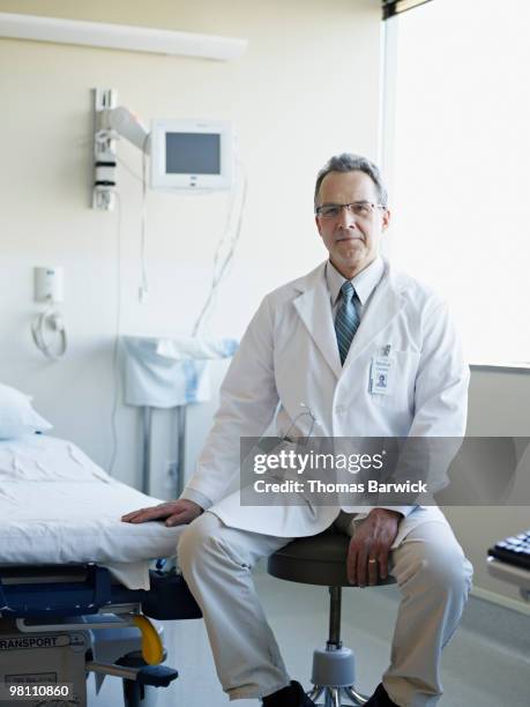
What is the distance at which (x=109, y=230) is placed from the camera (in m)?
3.60

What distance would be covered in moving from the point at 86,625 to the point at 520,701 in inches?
45.6

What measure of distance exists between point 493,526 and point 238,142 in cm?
176

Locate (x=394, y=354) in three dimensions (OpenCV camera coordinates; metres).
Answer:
(0.30, 0.00, 2.18)

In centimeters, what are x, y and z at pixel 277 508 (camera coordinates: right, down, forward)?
(3, 35, 212)

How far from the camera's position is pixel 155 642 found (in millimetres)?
1992

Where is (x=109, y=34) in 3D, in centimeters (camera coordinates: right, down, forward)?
(-57, -116, 344)

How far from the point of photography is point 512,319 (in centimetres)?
332

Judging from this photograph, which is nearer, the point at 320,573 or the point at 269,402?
the point at 320,573

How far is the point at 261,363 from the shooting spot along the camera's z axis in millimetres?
2359

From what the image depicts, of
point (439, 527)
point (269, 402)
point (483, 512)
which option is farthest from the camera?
point (483, 512)

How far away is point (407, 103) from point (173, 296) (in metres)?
1.25

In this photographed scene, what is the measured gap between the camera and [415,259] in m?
3.82

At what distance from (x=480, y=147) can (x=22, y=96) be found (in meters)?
1.69

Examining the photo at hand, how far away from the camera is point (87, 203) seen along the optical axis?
11.7 feet

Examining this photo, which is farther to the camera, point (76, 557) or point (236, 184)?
point (236, 184)

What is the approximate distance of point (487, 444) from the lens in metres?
3.21

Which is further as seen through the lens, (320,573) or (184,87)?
(184,87)

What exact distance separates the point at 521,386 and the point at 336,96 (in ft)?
4.95

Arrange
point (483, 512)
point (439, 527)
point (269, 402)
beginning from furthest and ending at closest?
point (483, 512) > point (269, 402) > point (439, 527)

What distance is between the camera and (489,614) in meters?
3.08

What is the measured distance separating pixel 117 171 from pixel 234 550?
2.01 metres

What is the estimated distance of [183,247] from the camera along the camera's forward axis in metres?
3.70
